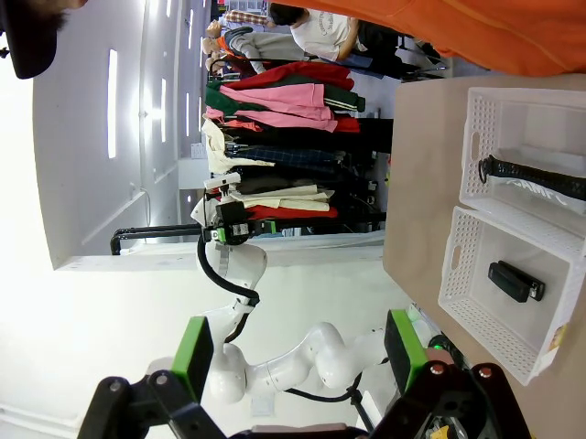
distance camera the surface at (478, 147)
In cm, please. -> Approximately 53.2 cm.
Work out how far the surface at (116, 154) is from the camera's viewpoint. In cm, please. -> Approximately 312.3 cm.
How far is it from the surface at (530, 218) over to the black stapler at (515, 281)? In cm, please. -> Approximately 10.7 cm.
